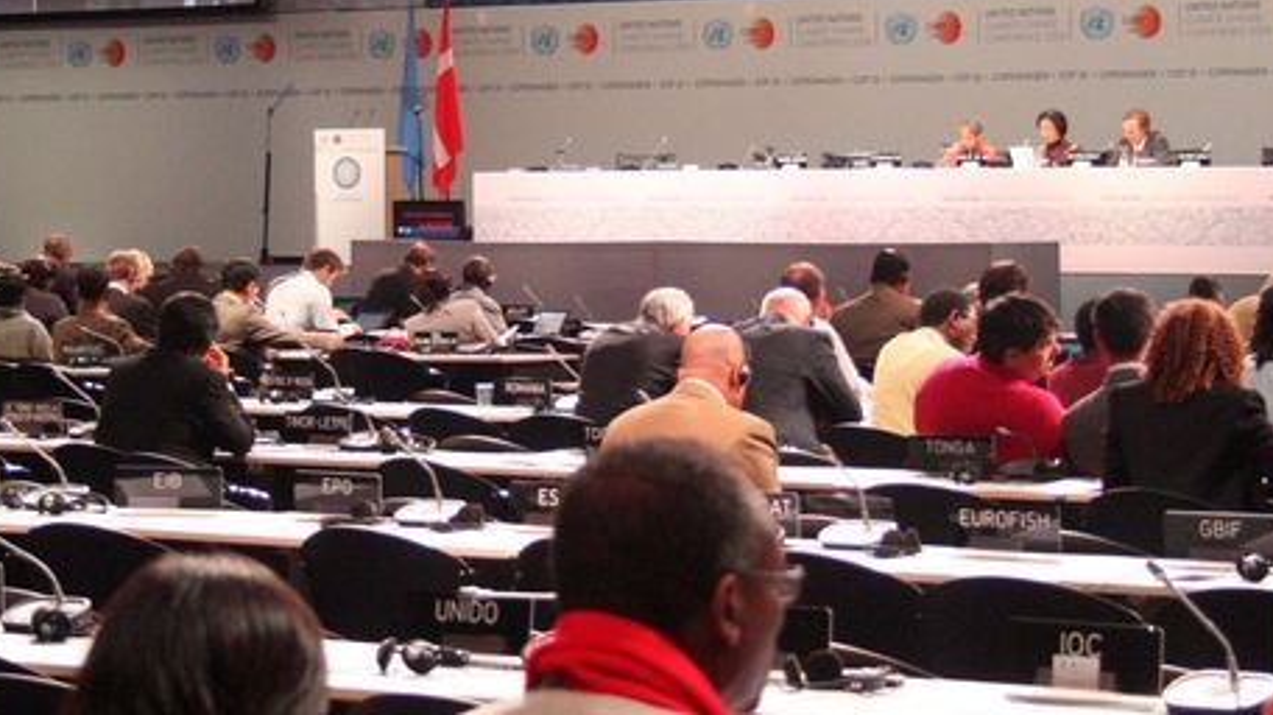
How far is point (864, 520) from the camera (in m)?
6.605
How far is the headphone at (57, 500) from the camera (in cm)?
732.0
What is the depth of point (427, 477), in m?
6.934
